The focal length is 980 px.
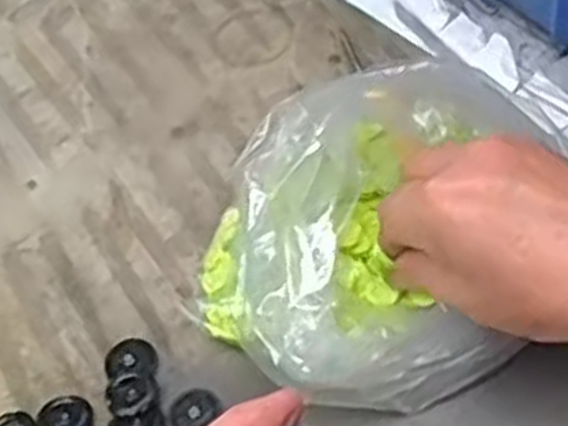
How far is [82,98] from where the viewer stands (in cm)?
47.9

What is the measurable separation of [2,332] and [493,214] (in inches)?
8.28

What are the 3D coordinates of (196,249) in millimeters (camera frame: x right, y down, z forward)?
(-37, 16, 421)

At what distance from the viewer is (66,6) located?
51.6cm

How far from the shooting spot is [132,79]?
48.2 centimetres

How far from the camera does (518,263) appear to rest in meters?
0.306

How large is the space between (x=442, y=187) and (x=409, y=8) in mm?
195

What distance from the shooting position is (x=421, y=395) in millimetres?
358

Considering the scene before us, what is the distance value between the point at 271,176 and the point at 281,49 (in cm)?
16.5

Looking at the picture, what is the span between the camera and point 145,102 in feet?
1.549

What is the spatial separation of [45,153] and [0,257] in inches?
2.32

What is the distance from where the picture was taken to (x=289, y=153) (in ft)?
1.097

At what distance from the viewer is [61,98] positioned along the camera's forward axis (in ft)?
1.574

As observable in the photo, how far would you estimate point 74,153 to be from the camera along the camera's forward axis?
0.459 m

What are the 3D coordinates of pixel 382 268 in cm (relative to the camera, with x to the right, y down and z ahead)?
(3.9, 2.2, 38.9)

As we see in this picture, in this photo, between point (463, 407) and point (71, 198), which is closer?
point (463, 407)

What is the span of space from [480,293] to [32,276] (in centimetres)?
19.7

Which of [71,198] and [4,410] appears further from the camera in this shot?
[71,198]

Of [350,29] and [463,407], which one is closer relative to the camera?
[463,407]

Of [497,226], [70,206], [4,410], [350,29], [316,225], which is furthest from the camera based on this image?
[350,29]

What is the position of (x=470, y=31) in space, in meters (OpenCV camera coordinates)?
(0.092, -0.089, 0.479)

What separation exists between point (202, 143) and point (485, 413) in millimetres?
180

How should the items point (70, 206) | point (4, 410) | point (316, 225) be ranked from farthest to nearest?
point (70, 206)
point (4, 410)
point (316, 225)
